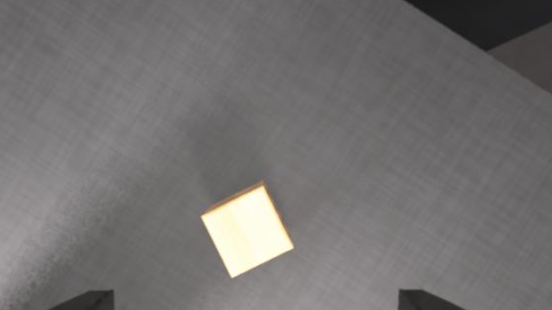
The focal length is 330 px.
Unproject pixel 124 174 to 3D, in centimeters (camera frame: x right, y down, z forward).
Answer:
(-12.1, 1.6, 25.5)

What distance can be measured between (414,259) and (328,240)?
7.0cm

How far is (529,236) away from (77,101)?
0.374 meters

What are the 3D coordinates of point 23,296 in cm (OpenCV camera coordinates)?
(-20.4, 11.5, 25.4)

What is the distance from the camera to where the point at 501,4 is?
615 mm

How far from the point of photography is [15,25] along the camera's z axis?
0.251 m

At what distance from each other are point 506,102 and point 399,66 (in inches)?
3.47

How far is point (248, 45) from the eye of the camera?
25.7cm

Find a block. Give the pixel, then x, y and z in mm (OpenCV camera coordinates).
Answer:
(248, 229), at (-19, 49, 213)

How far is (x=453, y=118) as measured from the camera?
0.263 metres

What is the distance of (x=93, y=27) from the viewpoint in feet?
0.831

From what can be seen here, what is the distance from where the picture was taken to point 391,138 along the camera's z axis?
0.262m

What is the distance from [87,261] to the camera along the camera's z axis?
25.5 centimetres

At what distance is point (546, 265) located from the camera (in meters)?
0.266

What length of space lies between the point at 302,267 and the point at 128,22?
240 mm
